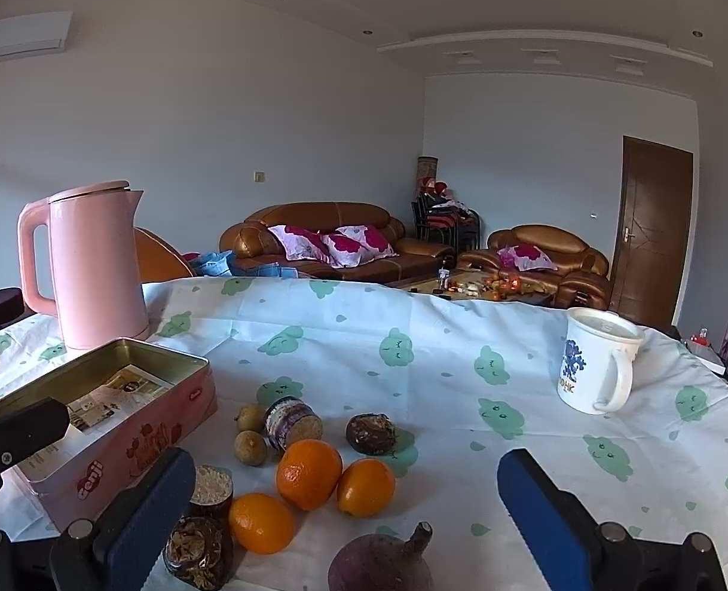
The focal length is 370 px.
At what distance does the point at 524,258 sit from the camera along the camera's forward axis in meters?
3.252

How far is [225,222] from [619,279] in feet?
13.222

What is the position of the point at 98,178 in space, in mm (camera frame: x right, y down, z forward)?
(-1743, -860, 1901)

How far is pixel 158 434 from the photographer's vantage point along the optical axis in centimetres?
23.9

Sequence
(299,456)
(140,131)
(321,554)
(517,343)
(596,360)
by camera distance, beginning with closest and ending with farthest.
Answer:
(321,554) → (299,456) → (596,360) → (517,343) → (140,131)

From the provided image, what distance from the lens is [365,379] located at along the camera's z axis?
0.388 metres

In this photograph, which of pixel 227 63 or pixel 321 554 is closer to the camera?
pixel 321 554

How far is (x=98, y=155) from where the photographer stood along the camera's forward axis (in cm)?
186.0

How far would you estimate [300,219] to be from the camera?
3.026 metres

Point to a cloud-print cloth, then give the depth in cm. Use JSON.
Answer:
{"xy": [461, 352], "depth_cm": 45.1}

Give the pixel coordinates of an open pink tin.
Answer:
[114, 418]

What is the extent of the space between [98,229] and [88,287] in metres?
0.076

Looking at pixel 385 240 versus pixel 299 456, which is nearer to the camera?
pixel 299 456

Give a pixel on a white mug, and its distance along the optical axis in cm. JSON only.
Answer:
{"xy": [595, 369], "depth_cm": 32.1}

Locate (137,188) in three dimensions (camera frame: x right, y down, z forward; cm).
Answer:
(-155.6, -80.7, 214.9)

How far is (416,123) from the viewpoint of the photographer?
14.659 feet

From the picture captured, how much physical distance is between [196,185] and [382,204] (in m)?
2.267

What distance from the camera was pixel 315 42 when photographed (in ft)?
9.875

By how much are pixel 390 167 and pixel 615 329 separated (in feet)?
13.728

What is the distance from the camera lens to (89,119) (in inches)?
68.32

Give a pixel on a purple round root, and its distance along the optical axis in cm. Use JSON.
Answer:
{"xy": [380, 581], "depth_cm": 12.3}
